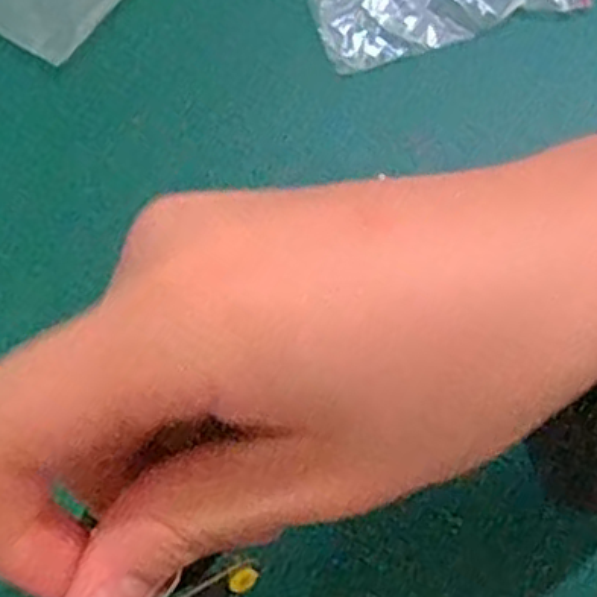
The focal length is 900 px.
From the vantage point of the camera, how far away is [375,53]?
1.188 ft

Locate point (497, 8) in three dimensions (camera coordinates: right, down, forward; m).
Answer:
(0.084, -0.122, 0.362)

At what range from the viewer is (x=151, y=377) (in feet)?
0.534

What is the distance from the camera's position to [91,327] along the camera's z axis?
0.553 ft

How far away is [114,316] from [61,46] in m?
0.243

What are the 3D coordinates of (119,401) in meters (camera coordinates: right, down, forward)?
(-0.030, 0.018, 0.166)

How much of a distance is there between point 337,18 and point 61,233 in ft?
0.465

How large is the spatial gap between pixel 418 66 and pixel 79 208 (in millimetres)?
149

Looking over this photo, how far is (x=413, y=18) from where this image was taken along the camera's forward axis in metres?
0.364

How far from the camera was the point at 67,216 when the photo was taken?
0.379 metres

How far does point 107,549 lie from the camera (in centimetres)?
18.9

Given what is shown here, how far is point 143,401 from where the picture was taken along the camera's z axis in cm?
16.5

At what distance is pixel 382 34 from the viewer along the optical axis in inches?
14.35

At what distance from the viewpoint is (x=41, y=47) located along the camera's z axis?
1.240 ft

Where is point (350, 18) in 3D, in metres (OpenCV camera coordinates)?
(0.022, -0.117, 0.370)
